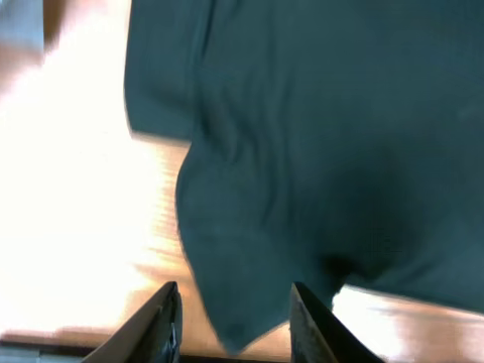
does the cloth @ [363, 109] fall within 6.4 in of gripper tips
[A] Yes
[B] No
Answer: [B] No
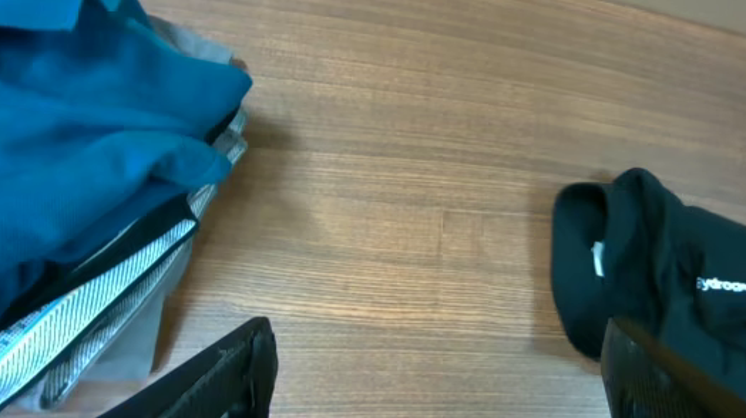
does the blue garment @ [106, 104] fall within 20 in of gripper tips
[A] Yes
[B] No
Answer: [A] Yes
